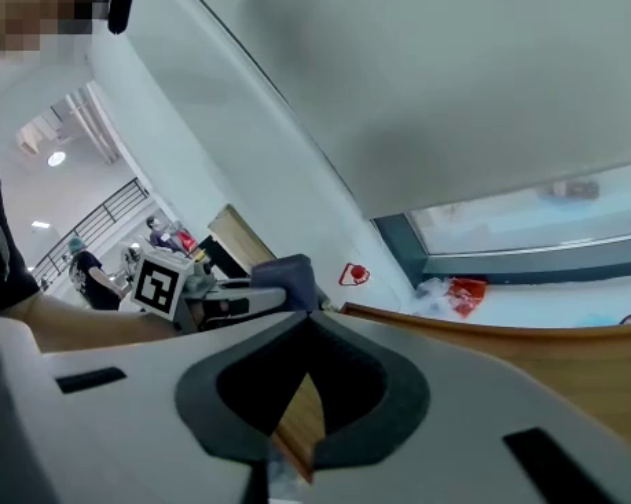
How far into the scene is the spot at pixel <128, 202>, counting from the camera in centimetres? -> 519.6 cm
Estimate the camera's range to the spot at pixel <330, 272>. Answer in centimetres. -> 51.7 cm
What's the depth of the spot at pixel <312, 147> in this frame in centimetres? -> 46.9 cm
